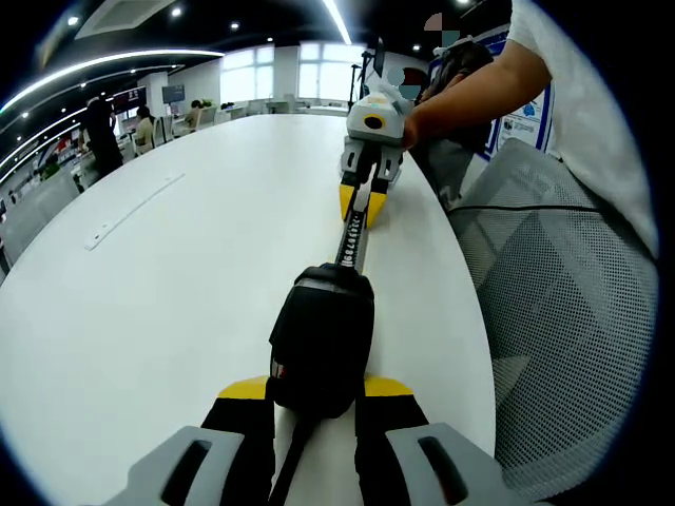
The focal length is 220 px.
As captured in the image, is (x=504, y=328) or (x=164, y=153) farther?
(x=164, y=153)

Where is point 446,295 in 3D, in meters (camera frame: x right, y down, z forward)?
(0.129, 0.031, 0.210)

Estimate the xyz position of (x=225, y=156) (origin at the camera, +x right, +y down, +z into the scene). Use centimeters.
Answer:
(-28.1, -30.9, 52.5)

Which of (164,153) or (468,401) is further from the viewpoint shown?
(164,153)

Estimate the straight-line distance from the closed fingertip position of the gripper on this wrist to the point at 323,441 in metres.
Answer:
0.06

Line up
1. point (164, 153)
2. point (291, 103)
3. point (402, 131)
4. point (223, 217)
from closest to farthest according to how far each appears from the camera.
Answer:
1. point (402, 131)
2. point (223, 217)
3. point (164, 153)
4. point (291, 103)

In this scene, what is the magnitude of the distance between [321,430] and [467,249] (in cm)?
31.9

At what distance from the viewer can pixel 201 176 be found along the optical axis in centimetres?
41.8

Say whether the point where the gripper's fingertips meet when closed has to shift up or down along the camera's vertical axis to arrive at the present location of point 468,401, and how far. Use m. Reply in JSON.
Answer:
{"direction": "down", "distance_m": 0.052}

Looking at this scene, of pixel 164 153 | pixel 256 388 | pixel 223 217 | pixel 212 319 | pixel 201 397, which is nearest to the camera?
pixel 256 388

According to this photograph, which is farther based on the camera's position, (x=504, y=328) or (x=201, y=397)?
(x=504, y=328)

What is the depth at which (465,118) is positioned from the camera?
288 mm

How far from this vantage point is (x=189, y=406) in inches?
4.74

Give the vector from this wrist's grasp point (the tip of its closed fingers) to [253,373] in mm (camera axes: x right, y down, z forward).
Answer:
(-58, 22, 33)

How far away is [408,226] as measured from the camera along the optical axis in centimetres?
29.8

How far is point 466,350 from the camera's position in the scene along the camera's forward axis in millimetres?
165

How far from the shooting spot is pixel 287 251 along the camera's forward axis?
247 mm

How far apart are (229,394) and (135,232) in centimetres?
35.1

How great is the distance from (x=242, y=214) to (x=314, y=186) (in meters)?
0.14

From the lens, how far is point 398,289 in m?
0.21

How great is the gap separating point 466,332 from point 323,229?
0.20m

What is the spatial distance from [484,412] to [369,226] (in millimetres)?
255

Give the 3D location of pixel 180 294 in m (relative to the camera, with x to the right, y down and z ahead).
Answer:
(-0.149, 0.029, 0.194)

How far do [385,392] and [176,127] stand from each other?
4.48 metres

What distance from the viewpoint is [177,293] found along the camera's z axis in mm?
194

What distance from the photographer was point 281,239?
10.24 inches

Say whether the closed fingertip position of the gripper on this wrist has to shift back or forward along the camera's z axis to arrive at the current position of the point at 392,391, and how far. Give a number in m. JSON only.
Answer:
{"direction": "back", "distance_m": 0.029}
